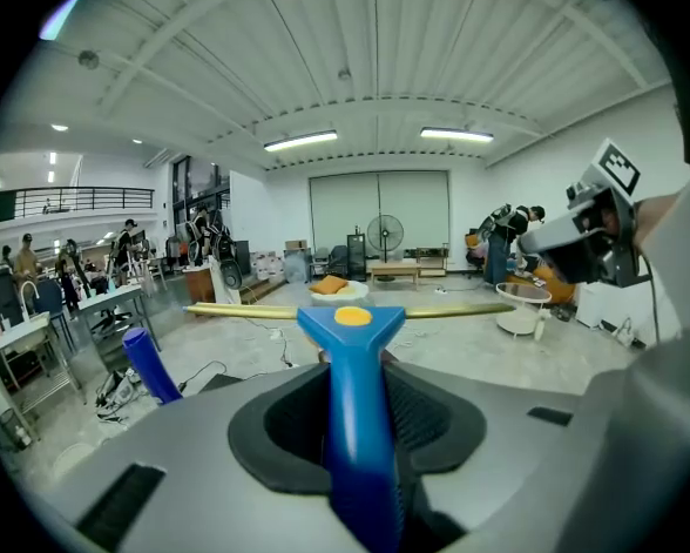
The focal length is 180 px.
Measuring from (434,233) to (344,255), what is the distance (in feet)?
7.846

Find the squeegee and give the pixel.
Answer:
(357, 372)

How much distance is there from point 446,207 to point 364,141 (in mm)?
2540

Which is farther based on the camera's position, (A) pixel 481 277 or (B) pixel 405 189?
(B) pixel 405 189

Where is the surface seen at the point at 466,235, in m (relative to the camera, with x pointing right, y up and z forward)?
(2.948, 1.022, 3.722)

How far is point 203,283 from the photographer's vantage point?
2246 millimetres

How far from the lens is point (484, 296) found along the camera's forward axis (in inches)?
96.44

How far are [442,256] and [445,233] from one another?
2.048ft

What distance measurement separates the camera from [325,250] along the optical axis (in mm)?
4501

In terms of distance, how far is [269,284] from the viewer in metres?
3.738

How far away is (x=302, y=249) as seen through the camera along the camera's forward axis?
4.062m

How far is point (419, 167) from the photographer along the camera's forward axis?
3713 mm

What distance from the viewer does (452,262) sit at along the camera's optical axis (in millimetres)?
4061

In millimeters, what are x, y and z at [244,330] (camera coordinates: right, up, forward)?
(-1247, -662, 1987)

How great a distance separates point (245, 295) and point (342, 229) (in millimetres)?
2719

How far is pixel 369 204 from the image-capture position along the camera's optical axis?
4219 mm

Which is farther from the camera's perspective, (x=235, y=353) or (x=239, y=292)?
(x=239, y=292)

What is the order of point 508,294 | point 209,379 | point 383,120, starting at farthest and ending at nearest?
point 383,120 → point 508,294 → point 209,379
